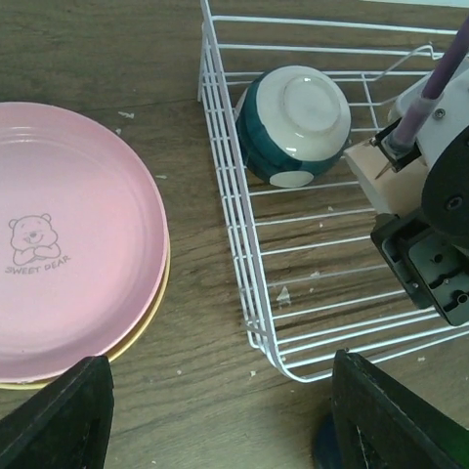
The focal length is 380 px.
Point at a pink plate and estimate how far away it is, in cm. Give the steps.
Pixel: (36, 234)
Opposite edges: (35, 104), (35, 379)
Span in the image = 379 − 104 = 275 px
Real span ≈ 19.8 cm
Distance from the camera = focal length × real span ÷ span in the image = 380 × 19.8 ÷ 275 = 27.4 cm
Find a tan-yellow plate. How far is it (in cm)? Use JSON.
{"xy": [119, 349], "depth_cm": 28.7}
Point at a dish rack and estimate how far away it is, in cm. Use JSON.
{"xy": [320, 293], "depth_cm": 38.7}
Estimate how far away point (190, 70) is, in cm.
40.4
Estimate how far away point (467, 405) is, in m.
0.405
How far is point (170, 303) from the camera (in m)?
0.345
